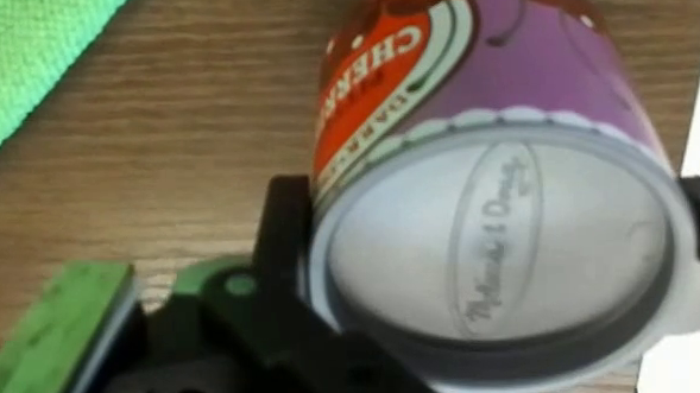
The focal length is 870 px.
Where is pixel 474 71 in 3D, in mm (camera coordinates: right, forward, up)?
(20, 138, 20)

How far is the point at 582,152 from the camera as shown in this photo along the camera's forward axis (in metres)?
0.137

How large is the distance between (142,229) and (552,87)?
12.7cm

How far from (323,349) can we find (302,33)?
0.366 feet

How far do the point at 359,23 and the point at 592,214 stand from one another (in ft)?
0.188

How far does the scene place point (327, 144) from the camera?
0.494 feet

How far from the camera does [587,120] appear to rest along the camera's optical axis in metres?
0.131

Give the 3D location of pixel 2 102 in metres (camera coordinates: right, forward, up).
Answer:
(-0.082, 0.205, 0.022)

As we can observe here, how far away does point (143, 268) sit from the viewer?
233mm

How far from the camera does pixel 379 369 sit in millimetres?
96

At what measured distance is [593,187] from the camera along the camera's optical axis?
0.142 m

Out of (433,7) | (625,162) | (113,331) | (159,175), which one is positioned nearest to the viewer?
(113,331)

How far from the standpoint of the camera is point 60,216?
225mm

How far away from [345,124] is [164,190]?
0.283 feet

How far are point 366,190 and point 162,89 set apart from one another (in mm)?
89

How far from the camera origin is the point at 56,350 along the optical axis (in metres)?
0.106

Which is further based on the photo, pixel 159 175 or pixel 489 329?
pixel 159 175

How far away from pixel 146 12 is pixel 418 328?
9.5cm

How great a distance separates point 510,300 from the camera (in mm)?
155

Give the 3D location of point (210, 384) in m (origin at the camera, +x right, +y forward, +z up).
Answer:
(-0.018, 0.116, -0.024)

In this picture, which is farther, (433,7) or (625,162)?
(433,7)

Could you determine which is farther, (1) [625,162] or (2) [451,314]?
(2) [451,314]

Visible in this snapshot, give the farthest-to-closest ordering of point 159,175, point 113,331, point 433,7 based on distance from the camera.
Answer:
point 159,175
point 433,7
point 113,331
